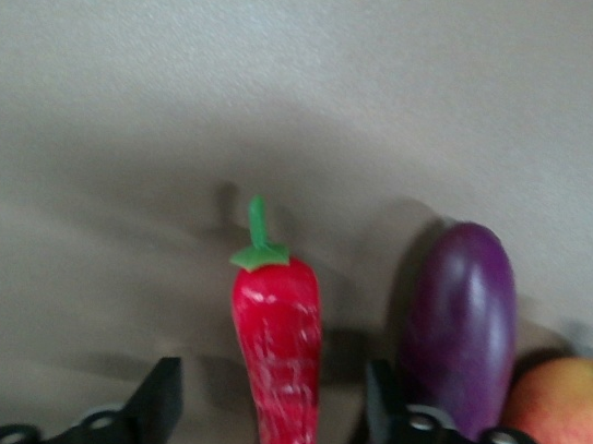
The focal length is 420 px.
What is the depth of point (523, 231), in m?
0.17
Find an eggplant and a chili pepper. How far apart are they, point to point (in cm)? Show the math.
Eggplant: pixel (457, 347), depth ≈ 13.6 cm
Chili pepper: pixel (274, 290), depth ≈ 14.0 cm
Gap in the image plane ≈ 6.2 cm
Depth gap = 14.0 - 13.6 = 0.4 cm
Distance = √(gap in the image plane² + depth gap²) = √(6.2² + 0.4²) = 6.2 cm
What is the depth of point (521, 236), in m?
0.17
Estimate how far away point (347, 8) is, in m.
0.14
